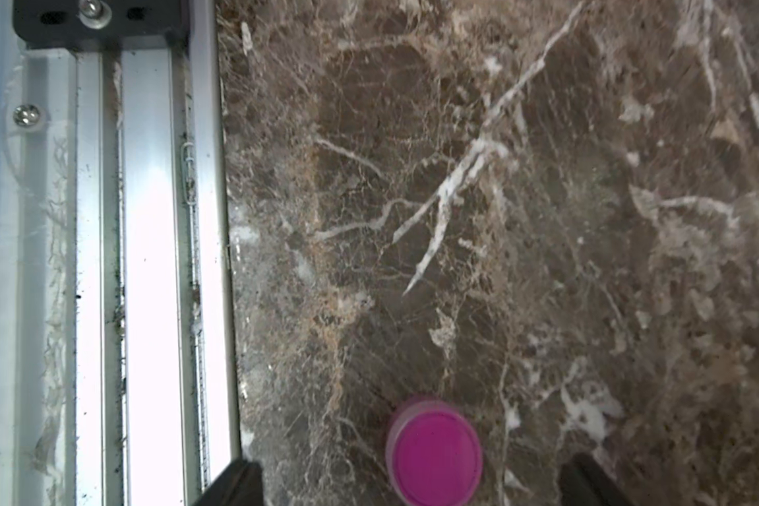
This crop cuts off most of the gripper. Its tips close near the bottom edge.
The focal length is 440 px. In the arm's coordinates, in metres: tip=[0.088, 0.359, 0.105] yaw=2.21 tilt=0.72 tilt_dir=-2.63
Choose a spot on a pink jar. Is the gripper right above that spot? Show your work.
Pink jar: pixel (435, 468)
Going straight down, the gripper lands at: (386, 432)
Offset right in the image ≈ 0.016 m
Offset up in the image ≈ -0.010 m
Image right, in the arm's axes = (cos(yaw), sin(yaw)) = (cos(2.21), sin(2.21)) = (-0.597, 0.803)
Image up, in the arm's axes = (-sin(yaw), cos(yaw)) = (-0.803, -0.597)
Move = offset right · image right + offset up · image up = 0.016 · (-0.597, 0.803) + (-0.010) · (-0.803, -0.597) = (-0.002, 0.019) m
Goal = tip + move = (0.088, 0.359) + (-0.002, 0.019) = (0.086, 0.378) m
Distance to move = √((-0.002)² + 0.019²) = 0.019 m
Lined up (within 0.02 m)? 0.019 < 0.02, so yes
